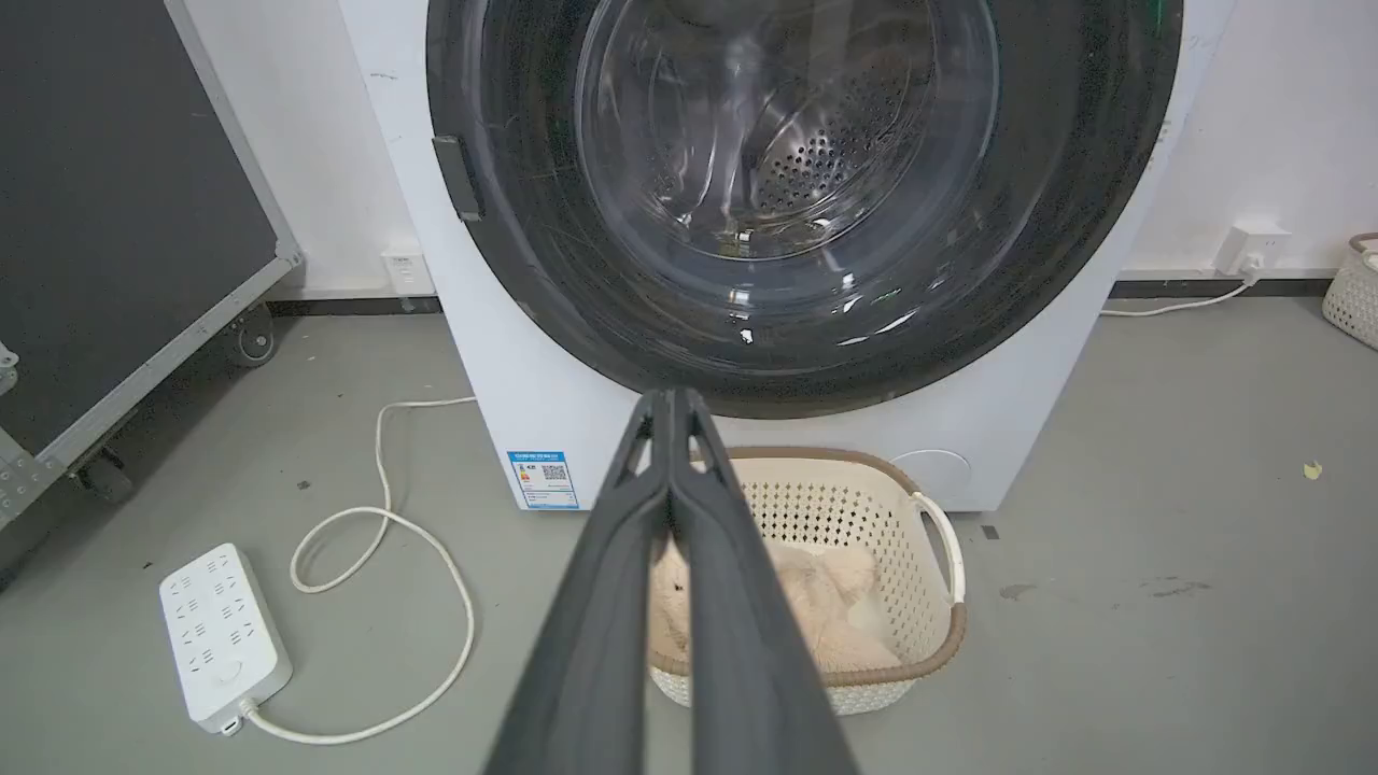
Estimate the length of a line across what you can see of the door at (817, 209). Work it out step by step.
True span ≈ 46.6 cm
Edge pixels: (478, 209), (1122, 209)
Span in pixels = 1122 - 478 = 644 px
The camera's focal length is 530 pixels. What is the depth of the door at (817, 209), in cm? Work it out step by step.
Depth = focal length · true span / span in pixels = 530 · 46.6 / 644 = 38.4 cm
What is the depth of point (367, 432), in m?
0.882
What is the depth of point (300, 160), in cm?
97.8
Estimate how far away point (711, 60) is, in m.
0.405
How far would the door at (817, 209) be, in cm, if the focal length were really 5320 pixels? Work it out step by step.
Depth = focal length · true span / span in pixels = 5320 · 46.6 / 644 = 385.0 cm
